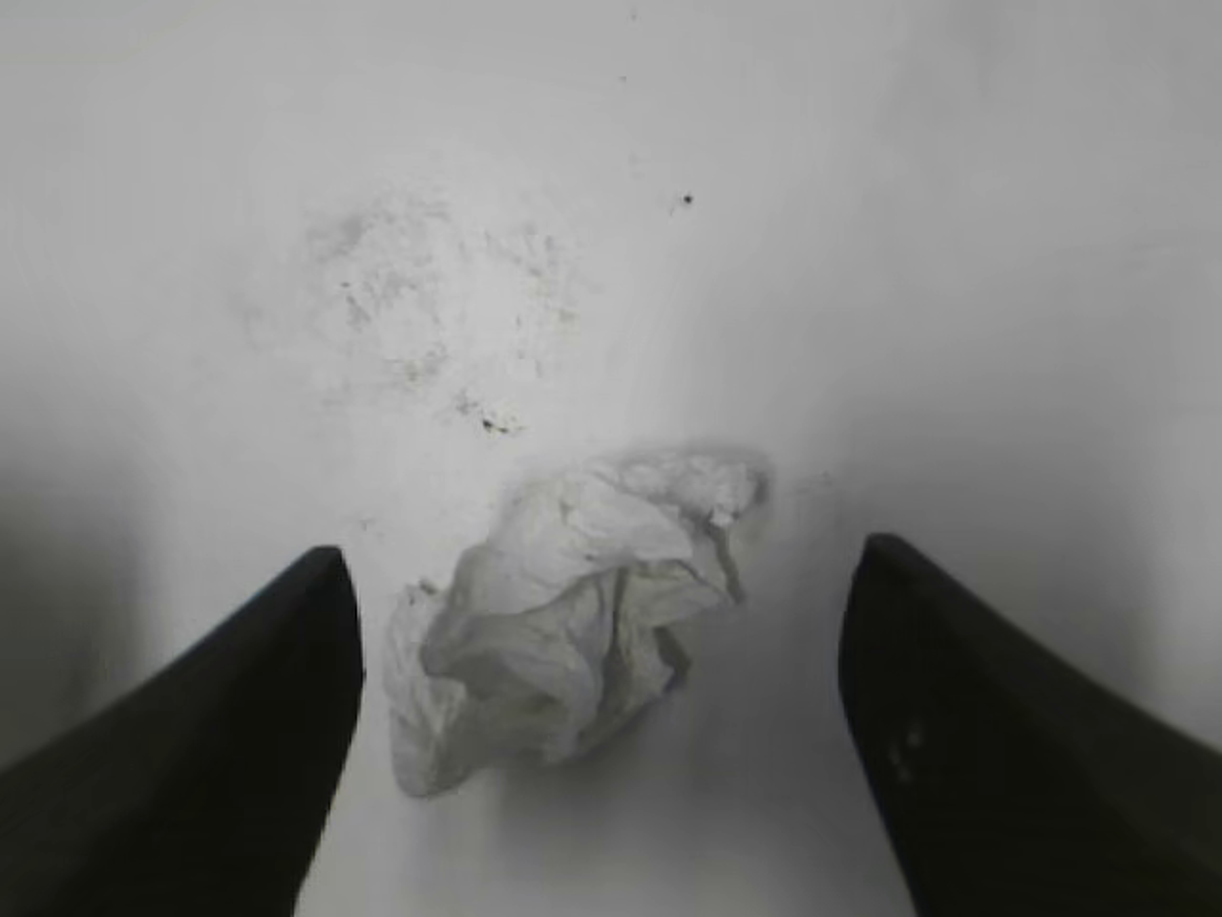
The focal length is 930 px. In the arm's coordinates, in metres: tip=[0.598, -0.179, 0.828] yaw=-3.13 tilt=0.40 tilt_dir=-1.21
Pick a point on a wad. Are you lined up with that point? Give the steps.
Wad: at (564, 621)
Spot straight below the gripper: (638, 554)
Error right in the image ≈ -0.012 m
Error up in the image ≈ -0.011 m
Image right, in the arm's axes = (cos(yaw), sin(yaw)) = (cos(-3.13), sin(-3.13)) = (-1.000, -0.012)
Image up, in the arm's axes = (-sin(yaw), cos(yaw)) = (0.012, -1.000)
Move = error right × image right + error up × image up = -0.012 × (-1.000, -0.012) + (-0.011) × (0.012, -1.000) = (0.012, 0.011) m
Goal = tip + move = (0.598, -0.179) + (0.012, 0.011) = (0.610, -0.168) m
Distance to move = √(0.012² + 0.011²) = 0.016 m
Lined up (within 0.02 m)? 0.016 < 0.02, so yes
